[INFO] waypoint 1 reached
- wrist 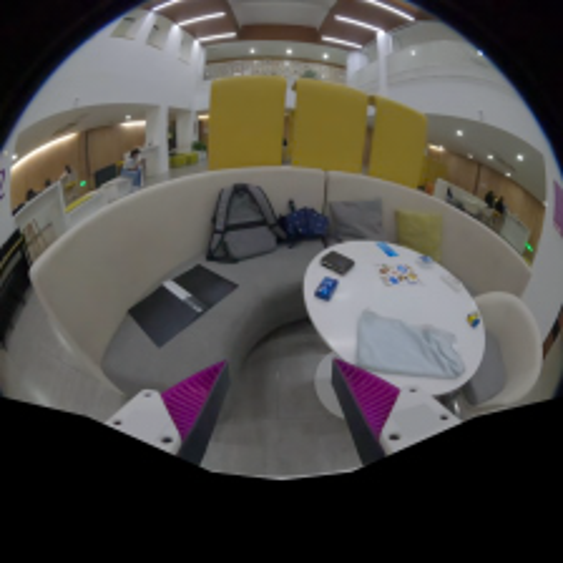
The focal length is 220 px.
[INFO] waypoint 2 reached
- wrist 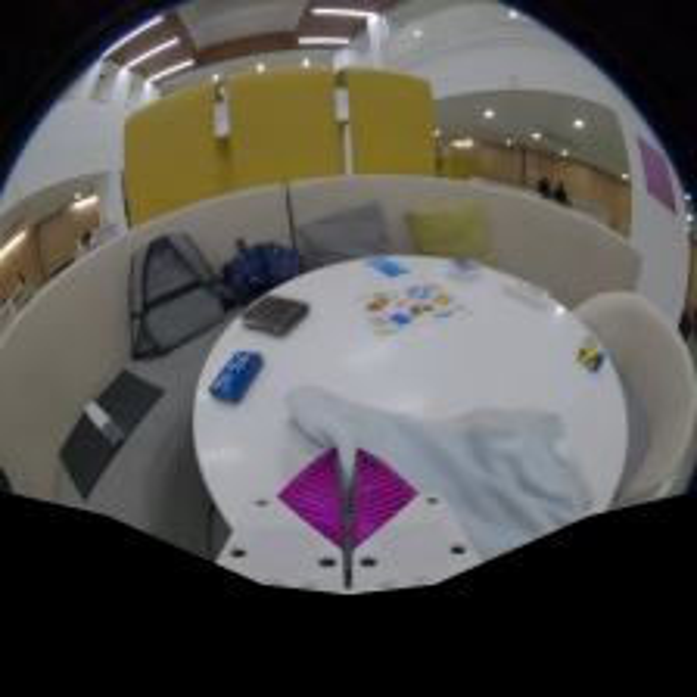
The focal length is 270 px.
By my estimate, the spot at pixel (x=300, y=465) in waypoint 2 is 29 cm from the camera.
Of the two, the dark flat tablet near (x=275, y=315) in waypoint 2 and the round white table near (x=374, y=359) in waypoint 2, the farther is the dark flat tablet.
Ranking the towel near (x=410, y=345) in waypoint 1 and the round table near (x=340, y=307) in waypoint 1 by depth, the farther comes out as the round table.
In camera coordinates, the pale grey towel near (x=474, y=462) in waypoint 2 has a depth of 23 cm.
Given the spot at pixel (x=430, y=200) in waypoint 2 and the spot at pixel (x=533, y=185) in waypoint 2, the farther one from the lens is the spot at pixel (x=533, y=185) in waypoint 2.
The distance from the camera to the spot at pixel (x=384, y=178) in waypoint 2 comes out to 116 cm.
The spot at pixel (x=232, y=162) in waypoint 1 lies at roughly 140 cm from the camera.
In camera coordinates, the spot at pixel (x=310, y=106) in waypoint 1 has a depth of 118 cm.
